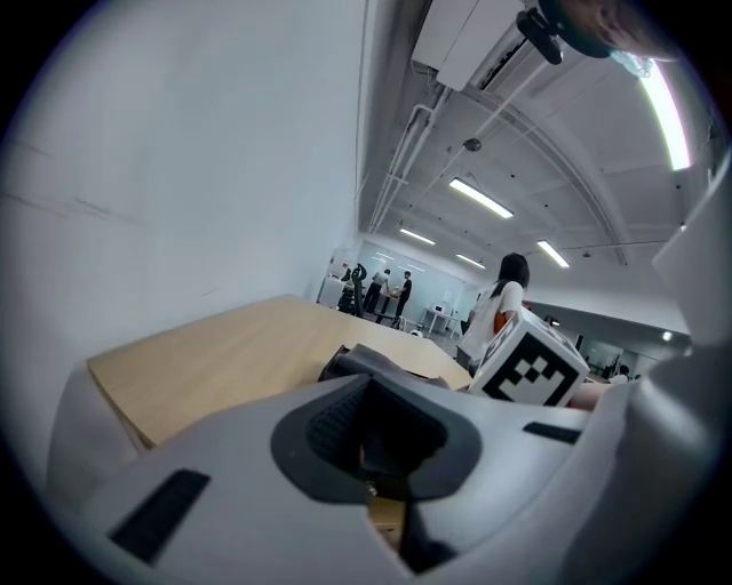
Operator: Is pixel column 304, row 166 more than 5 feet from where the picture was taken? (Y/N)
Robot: N
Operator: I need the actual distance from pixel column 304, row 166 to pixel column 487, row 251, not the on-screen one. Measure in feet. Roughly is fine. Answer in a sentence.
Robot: The 3D distance between pixel column 304, row 166 and pixel column 487, row 251 comes to 18 feet.
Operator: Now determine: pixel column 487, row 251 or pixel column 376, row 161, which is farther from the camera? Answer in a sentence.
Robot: Checking pixel column 487, row 251 against pixel column 376, row 161, the farther from the camera turns out to be pixel column 487, row 251.
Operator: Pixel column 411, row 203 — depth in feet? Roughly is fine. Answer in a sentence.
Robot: By my estimate, pixel column 411, row 203 is 13 feet from the camera.
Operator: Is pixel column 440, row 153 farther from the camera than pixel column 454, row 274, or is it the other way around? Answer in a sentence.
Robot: Comparing pixel column 440, row 153 with pixel column 454, row 274, the object at greater depth is pixel column 454, row 274.
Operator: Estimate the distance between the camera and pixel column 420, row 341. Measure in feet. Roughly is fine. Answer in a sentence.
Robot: From the viewpoint of this photo, pixel column 420, row 341 is 3 feet away.
